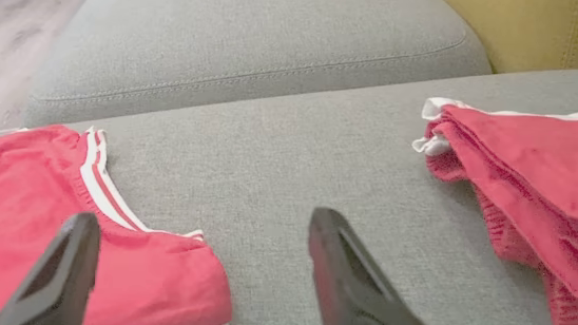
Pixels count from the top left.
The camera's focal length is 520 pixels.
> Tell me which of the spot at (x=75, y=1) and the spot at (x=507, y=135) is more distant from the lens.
spot at (x=75, y=1)
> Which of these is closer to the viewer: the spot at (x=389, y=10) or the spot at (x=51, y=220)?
spot at (x=51, y=220)
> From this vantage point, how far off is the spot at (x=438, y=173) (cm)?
29.8
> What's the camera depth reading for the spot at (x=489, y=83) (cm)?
44.3
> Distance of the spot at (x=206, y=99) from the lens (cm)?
57.3
